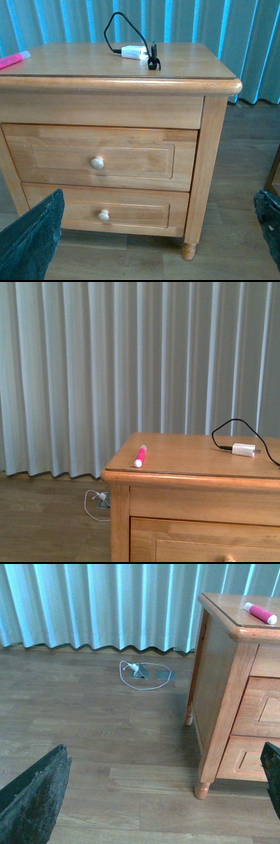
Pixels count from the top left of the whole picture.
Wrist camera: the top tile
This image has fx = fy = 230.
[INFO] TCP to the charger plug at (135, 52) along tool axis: 0.43 m
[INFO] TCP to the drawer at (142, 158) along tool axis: 0.30 m
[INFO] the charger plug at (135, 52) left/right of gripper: Left
